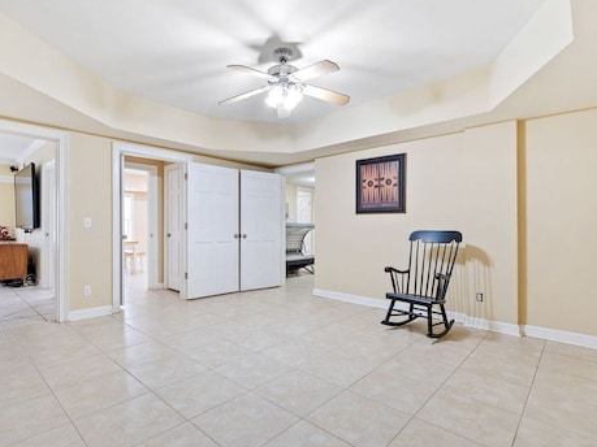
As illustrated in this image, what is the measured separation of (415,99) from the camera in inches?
148

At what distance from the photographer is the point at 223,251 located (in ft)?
17.3

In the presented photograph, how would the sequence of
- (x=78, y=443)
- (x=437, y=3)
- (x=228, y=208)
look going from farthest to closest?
(x=228, y=208), (x=437, y=3), (x=78, y=443)

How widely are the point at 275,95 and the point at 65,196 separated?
278cm

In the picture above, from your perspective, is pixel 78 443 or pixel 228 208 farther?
pixel 228 208

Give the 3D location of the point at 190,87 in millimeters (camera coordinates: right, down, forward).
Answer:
(-1212, -1510, 3588)

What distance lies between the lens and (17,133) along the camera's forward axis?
342 centimetres

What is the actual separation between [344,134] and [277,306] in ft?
8.36

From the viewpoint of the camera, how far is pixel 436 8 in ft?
7.62

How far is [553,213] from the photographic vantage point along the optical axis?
337 cm

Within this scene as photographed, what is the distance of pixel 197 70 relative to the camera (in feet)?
10.4

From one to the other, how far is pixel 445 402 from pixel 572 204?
2.48 m

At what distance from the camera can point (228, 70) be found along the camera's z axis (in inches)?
125

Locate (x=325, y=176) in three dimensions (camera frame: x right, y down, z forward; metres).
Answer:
(0.42, -0.76, 5.25)

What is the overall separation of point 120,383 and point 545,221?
4.15 metres

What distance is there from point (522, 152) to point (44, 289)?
24.4 feet

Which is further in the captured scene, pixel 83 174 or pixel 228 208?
pixel 228 208

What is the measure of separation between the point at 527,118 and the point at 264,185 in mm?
3828

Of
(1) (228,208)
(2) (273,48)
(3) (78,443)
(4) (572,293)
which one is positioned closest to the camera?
(3) (78,443)

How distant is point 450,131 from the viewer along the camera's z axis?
3966mm

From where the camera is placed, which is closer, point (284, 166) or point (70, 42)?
point (70, 42)

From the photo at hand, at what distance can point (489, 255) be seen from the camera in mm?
3667

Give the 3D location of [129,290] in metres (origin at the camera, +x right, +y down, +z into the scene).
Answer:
(-3.00, 1.18, 5.60)
